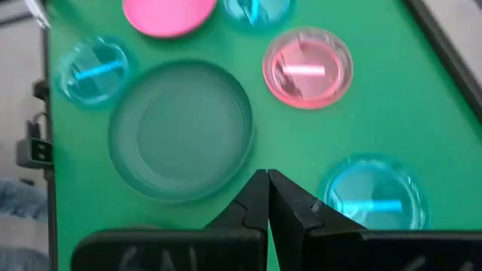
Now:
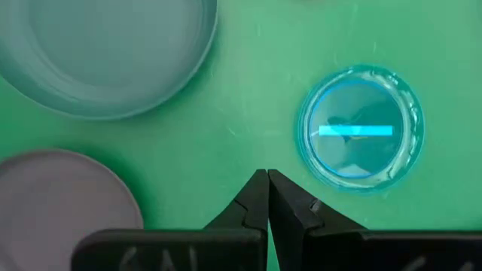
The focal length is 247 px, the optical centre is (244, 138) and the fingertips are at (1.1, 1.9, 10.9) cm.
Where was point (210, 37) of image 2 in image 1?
[249, 141]
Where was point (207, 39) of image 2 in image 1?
[247, 142]
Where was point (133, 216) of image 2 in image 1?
out of view
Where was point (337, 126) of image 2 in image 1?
[352, 202]
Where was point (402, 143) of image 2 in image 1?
[412, 216]
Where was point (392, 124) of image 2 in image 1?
[399, 200]
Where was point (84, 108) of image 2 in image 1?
[163, 194]
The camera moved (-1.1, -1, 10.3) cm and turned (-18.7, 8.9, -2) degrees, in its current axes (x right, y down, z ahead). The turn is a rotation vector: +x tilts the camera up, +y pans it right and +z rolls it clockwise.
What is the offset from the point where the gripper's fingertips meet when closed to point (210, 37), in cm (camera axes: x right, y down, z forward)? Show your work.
Match in image 1: (249, 141)
Lens distortion: small, but the point shifts too little to triangulate reliably
Estimated depth ~ 24.7 cm
Right of the camera = (x - centre x) * depth / focal length = (210 - 244) * 24.7 / 247 = -3.4 cm
Down from the camera = (y - centre y) * depth / focal length = (37 - 138) * 24.7 / 247 = -10.1 cm
From the fingertips = (right, down, depth) - fingertips = (-3.4, -10.1, 24.7) - (1.1, 1.9, 10.9) = (-4.5, -12.0, 13.8) cm
Between the fingers? no
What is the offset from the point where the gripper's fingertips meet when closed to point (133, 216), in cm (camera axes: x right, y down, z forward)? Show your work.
Match in image 1: out of view, so can't triangulate
Estimated depth ~ 26.9 cm
Right of the camera ~ -12.2 cm
Down from the camera ~ 8.6 cm
From the fingertips = (right, down, depth) - fingertips = (-12.2, 8.6, 26.9) - (1.1, 1.9, 10.9) = (-13.3, 6.7, 16.0) cm
Between the fingers? no
